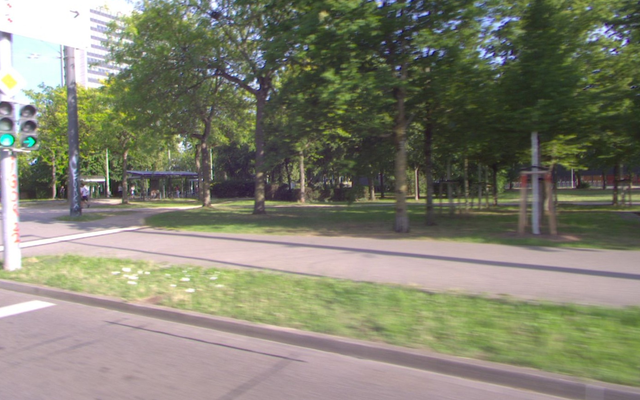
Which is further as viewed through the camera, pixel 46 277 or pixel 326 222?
pixel 326 222

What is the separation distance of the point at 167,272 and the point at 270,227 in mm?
6578

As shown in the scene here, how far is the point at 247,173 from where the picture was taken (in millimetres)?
66632

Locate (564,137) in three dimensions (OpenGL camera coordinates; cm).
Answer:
(879, 218, -1721)

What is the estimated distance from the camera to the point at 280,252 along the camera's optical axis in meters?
9.07

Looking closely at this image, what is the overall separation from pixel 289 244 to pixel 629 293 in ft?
19.9

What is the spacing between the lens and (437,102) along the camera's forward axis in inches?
556

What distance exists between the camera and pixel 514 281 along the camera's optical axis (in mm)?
6386

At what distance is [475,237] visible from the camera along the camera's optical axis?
11.0m

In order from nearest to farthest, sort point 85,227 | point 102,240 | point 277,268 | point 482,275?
point 482,275 < point 277,268 < point 102,240 < point 85,227

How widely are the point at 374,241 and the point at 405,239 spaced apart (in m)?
0.88

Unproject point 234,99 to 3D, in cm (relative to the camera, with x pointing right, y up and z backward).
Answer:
(-486, 544, -2516)

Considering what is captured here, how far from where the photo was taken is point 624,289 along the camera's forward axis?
586cm

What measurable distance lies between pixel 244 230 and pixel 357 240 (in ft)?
13.7

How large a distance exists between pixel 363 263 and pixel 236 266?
85.5 inches

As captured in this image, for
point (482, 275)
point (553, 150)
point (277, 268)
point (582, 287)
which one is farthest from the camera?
point (553, 150)

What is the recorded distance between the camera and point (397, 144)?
470 inches

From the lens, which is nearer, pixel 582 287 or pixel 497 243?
pixel 582 287

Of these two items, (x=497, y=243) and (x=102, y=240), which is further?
(x=102, y=240)

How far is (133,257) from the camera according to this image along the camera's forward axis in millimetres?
8955

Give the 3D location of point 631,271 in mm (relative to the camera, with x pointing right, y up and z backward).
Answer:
(4405, -970, -6864)

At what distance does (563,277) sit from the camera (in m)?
6.53

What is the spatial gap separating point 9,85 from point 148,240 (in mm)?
4888
